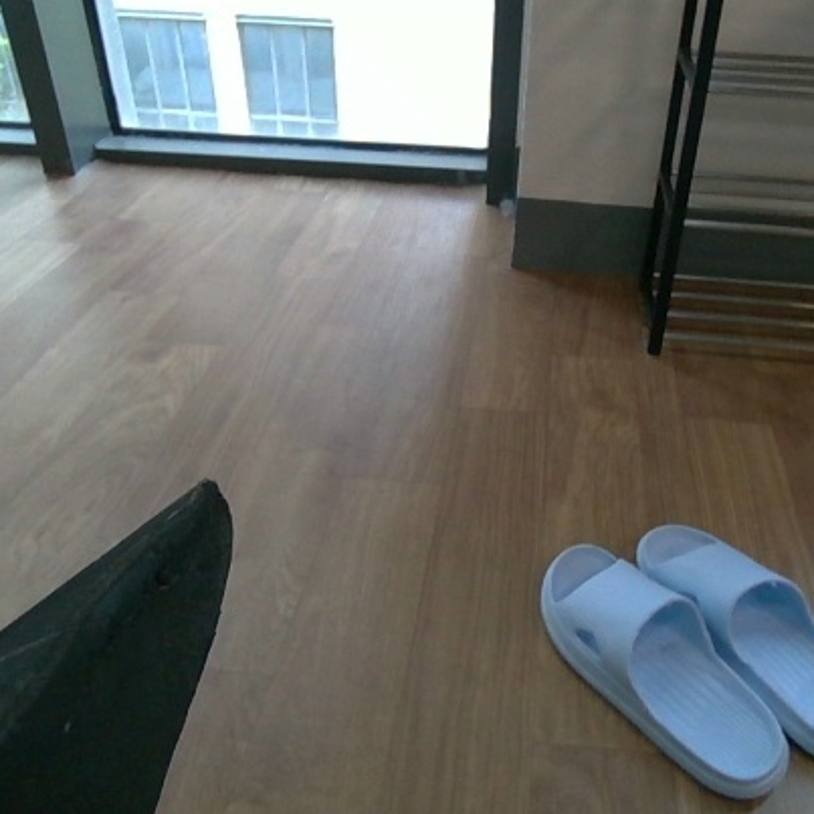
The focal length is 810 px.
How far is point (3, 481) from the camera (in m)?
0.852
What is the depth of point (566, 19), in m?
1.052
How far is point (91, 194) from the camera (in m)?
1.528
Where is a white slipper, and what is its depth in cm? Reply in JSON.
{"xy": [629, 633], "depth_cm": 64.4}
